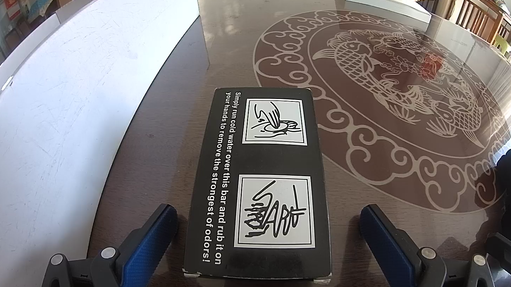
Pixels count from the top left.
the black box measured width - 0.055 m
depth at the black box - 0.089 m
